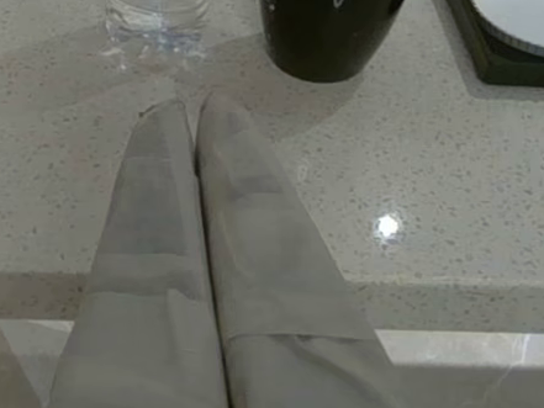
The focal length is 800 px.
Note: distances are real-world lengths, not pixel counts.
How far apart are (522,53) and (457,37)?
1.69 inches

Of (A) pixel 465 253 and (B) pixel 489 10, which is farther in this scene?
(B) pixel 489 10

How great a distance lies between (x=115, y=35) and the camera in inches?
19.76

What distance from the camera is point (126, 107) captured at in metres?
0.465

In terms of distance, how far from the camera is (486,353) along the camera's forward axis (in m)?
1.372

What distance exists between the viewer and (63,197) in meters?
0.405

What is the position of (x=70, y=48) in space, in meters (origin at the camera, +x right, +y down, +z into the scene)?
(-0.129, -0.099, 0.499)

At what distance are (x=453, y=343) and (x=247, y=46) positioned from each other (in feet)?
3.155

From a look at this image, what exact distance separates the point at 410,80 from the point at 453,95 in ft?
0.088

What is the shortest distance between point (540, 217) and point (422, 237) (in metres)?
0.067

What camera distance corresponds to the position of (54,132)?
1.444 feet

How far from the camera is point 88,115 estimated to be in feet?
1.493

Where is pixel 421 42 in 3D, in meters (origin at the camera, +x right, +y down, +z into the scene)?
(0.095, -0.107, 0.553)

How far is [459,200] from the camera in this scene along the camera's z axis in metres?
0.448

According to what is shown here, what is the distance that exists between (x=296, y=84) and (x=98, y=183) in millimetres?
151

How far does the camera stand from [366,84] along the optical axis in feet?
1.680

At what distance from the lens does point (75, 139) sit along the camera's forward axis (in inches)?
17.23

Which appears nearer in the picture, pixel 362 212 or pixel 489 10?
pixel 362 212

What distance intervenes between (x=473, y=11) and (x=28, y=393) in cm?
87.4

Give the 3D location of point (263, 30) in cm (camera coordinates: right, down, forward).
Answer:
(-0.7, -10.7, 49.8)
